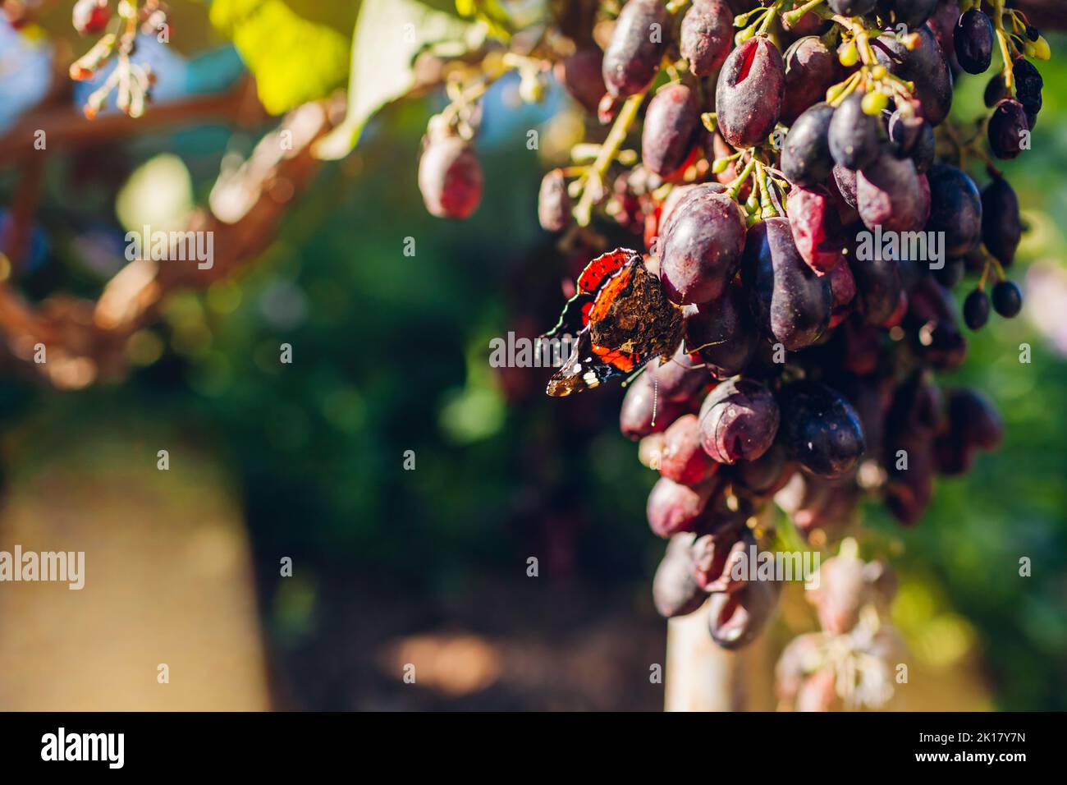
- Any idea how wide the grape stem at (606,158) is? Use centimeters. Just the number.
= 0.3
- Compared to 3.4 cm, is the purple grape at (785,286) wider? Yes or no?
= No.
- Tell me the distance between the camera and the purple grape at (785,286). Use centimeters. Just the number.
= 21.2
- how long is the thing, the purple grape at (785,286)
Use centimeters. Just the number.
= 2.5
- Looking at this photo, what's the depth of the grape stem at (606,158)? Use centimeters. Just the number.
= 25.3
